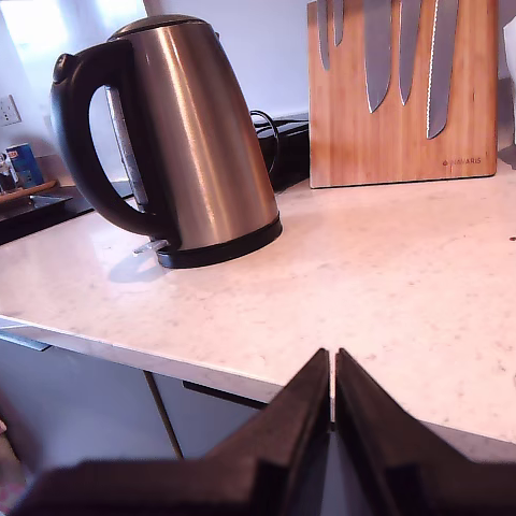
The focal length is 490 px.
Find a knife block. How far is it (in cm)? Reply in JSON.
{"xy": [344, 129], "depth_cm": 73.7}
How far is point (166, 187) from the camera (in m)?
0.499
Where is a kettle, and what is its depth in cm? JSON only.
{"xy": [192, 135], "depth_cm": 48.5}
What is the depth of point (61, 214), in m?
1.020
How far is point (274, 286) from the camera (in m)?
0.434
